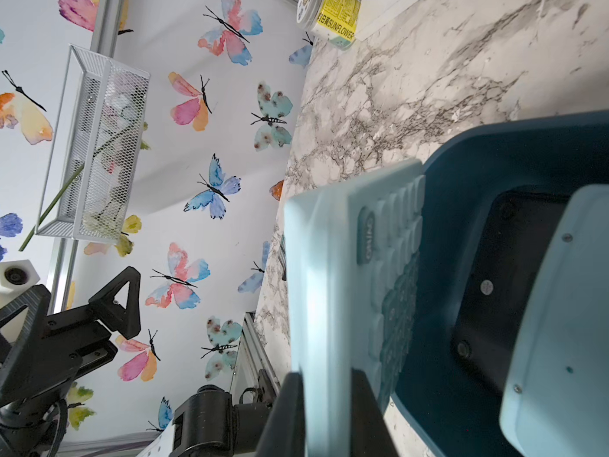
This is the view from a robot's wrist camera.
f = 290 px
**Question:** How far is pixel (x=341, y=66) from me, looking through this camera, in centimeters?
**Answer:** 49.9 cm

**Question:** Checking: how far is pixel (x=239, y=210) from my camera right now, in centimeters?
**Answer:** 73.1 cm

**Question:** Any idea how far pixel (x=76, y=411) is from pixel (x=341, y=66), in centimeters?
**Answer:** 84.5 cm

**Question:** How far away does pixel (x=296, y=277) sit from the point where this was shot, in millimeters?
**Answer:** 70 mm

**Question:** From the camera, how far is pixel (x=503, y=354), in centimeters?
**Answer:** 17.1 cm

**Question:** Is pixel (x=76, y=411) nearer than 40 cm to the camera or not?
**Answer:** No

